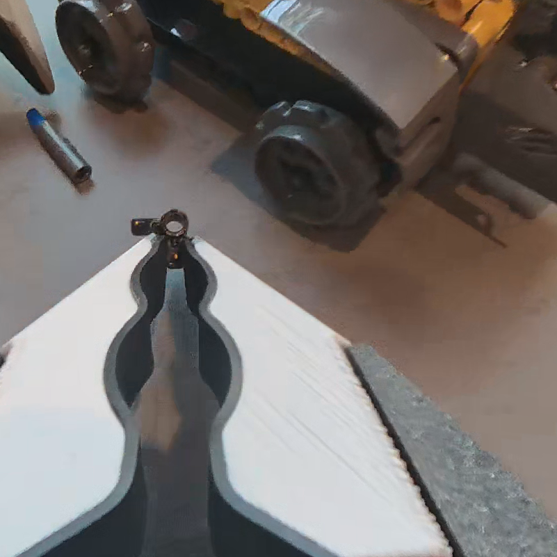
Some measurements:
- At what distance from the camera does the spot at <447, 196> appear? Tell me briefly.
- Approximately 192 millimetres.
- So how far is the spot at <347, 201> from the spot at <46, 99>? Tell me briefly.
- Looks like 113 millimetres.
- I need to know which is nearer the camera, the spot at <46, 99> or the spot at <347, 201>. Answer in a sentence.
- The spot at <347, 201> is closer.
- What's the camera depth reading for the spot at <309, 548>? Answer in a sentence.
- It's 66 millimetres away.
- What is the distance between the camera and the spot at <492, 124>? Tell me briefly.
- About 159 millimetres.
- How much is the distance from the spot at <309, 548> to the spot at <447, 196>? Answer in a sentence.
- It's about 146 millimetres.
